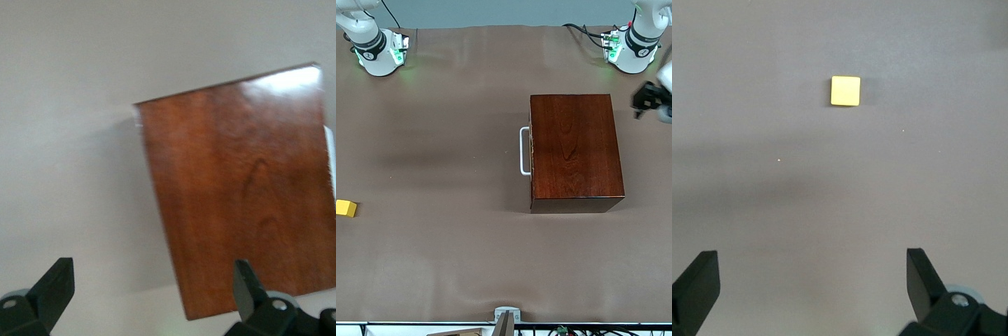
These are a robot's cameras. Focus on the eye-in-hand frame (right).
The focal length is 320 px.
<question>Along the approach direction, how far is the block at (845, 92) past the fingertips?
A: 41 centimetres B: 19 centimetres</question>
<answer>A: 41 centimetres</answer>
<question>left or right of the jaws: the block at (845, 92)
A: right B: left</question>
<answer>A: right</answer>
<question>how much up/down does the arm need to go, in the gripper's own frame, to face the block at (845, 92) straight on
A: 10 centimetres up B: 10 centimetres down</question>
<answer>A: 10 centimetres up</answer>
